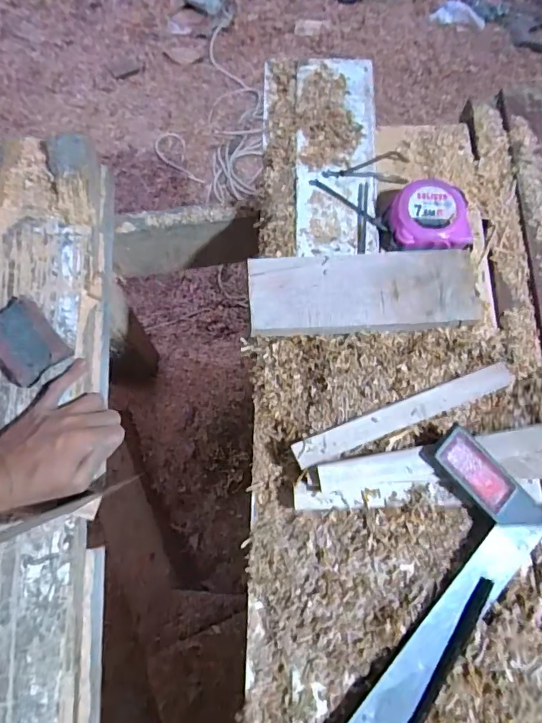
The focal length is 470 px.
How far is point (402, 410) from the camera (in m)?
0.437
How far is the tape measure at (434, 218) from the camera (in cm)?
50.7
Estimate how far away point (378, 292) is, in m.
0.460
